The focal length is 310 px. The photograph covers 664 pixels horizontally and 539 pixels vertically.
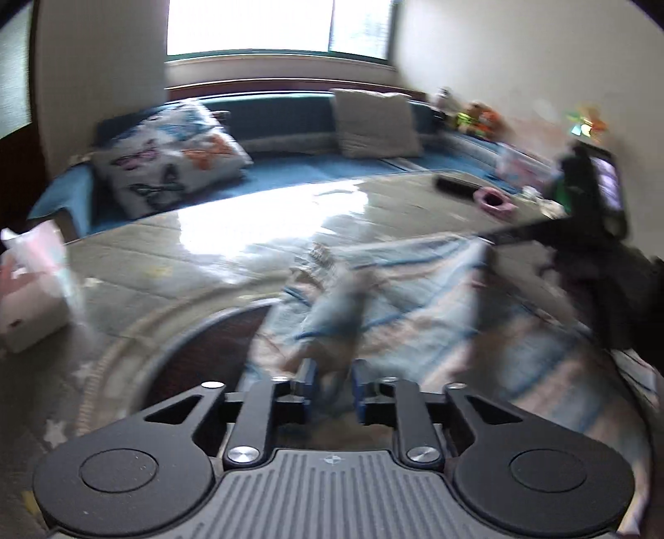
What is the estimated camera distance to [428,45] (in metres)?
1.959

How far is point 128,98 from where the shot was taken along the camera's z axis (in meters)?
1.116

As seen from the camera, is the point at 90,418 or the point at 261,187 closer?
the point at 90,418

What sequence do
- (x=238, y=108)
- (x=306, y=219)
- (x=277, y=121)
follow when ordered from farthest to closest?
1. (x=277, y=121)
2. (x=238, y=108)
3. (x=306, y=219)

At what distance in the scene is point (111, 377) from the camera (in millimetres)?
181

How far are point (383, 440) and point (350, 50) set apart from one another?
3050mm

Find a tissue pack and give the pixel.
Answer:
(33, 290)

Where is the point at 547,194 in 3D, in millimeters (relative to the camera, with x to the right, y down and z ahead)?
(1271, -578, 1468)

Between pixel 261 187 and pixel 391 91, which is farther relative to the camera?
pixel 391 91

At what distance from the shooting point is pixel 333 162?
63.39 inches

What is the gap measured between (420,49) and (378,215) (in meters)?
2.721

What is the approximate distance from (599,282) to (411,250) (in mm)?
206

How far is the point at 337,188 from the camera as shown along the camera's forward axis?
1.520 ft

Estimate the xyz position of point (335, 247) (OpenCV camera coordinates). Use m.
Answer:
(0.001, -0.047, 0.334)

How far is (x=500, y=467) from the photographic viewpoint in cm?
5.3

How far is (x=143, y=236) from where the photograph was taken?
12.79 inches

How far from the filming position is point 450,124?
200.3cm

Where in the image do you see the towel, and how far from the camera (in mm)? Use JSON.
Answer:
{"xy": [415, 299], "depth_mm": 267}

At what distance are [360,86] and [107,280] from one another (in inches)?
98.91
